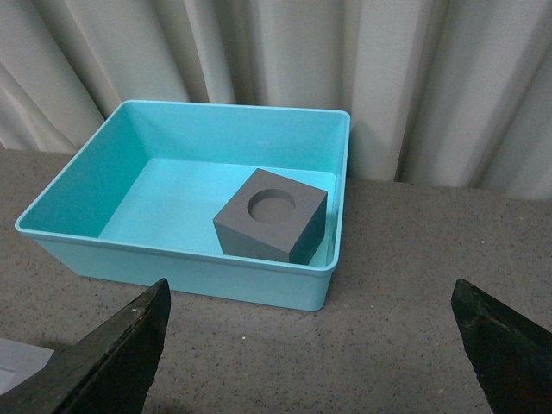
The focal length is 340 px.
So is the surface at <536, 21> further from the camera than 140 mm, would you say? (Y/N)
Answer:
Y.
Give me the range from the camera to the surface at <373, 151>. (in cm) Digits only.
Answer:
46.1
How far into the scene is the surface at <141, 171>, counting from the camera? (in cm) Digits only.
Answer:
53.4
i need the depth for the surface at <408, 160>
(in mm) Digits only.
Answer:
496
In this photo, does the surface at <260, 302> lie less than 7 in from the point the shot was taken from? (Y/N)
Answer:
N.
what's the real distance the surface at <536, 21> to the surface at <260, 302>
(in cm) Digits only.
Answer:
37.5
